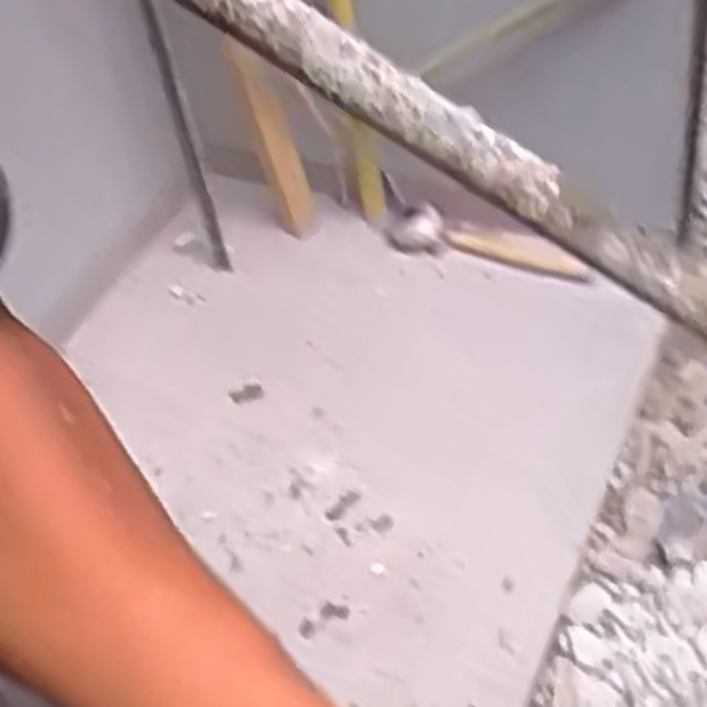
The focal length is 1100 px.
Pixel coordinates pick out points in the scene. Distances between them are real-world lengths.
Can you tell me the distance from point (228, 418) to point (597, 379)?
23.52 inches

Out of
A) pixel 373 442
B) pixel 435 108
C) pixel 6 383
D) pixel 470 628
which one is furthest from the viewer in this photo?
pixel 373 442

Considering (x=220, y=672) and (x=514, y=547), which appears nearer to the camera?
(x=220, y=672)

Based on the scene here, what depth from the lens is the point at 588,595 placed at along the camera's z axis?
1.463 meters

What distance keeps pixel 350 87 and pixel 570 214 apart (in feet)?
0.270

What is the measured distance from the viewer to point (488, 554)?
1511mm

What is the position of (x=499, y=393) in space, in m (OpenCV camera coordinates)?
(0.236, 0.064, 1.761)

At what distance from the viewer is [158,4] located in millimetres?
2002

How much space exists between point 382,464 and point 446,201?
1.778 ft

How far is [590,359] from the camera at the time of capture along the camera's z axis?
1.784m

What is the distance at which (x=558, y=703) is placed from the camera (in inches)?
55.19

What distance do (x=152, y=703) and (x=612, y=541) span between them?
1.223m

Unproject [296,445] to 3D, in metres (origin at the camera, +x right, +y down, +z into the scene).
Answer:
(-0.086, 0.142, 1.717)

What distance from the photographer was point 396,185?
2.041 meters

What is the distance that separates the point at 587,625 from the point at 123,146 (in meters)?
1.144

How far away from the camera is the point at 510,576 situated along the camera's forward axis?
4.843ft

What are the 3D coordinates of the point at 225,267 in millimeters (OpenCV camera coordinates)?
(-232, -157, 2064)

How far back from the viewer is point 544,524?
5.100 ft

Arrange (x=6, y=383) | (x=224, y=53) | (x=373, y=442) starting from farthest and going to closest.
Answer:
(x=224, y=53)
(x=373, y=442)
(x=6, y=383)

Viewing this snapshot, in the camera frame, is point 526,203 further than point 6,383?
No

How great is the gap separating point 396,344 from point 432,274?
174 millimetres

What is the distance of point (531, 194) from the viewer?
1.183ft

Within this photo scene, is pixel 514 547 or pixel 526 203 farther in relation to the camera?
pixel 514 547
